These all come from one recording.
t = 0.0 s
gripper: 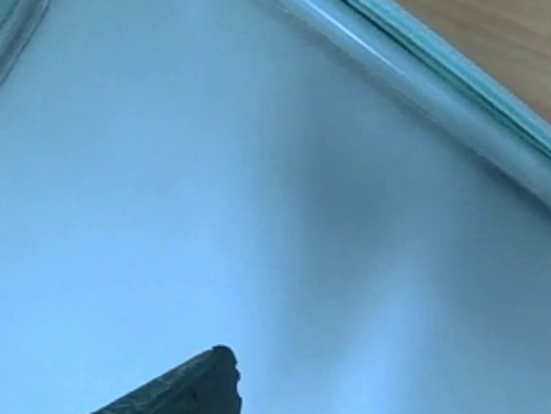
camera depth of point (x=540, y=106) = 20 cm
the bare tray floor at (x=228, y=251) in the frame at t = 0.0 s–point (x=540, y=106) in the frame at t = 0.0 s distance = 9 cm
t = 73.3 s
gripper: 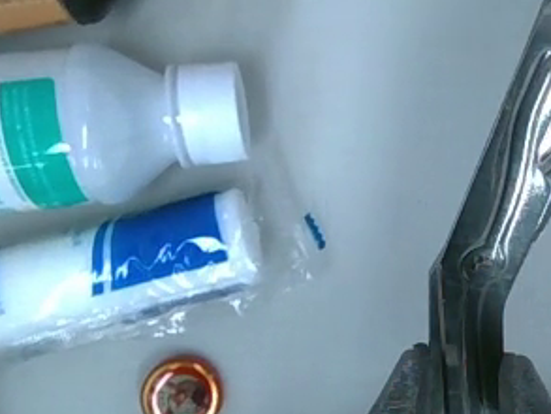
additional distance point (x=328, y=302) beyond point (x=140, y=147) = 4 cm
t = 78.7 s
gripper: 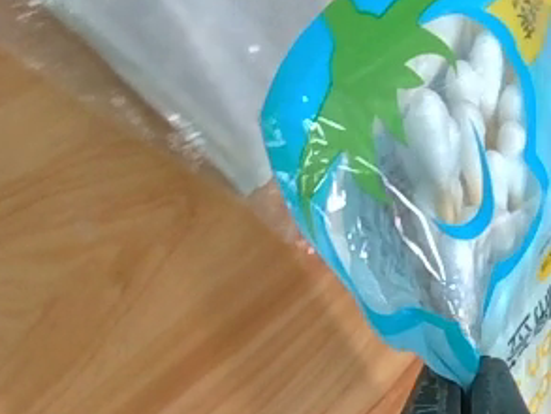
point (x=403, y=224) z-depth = 11 cm
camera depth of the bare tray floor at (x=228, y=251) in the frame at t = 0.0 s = 22 cm
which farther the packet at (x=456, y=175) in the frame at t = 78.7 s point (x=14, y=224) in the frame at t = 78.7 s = point (x=14, y=224) in the frame at t = 78.7 s
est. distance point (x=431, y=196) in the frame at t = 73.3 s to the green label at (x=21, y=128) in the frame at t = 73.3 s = 12 cm
